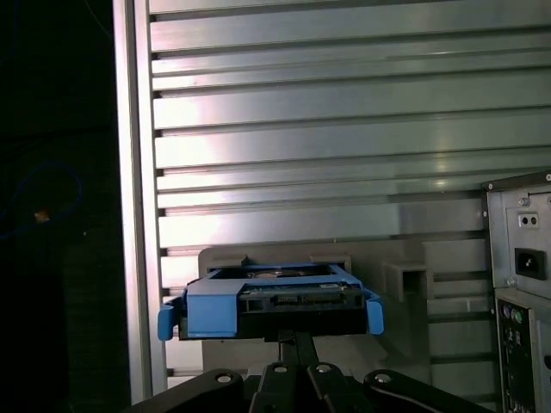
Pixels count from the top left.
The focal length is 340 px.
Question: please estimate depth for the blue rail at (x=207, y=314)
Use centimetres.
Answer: Around 17.7 cm

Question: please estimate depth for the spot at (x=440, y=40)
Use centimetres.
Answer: Around 33.7 cm

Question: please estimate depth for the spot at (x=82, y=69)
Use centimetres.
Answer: Around 120.3 cm

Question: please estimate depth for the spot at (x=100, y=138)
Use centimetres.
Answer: Around 118.8 cm

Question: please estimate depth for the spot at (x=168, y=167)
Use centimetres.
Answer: Around 34.1 cm

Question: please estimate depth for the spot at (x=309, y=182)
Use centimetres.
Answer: Around 33.8 cm

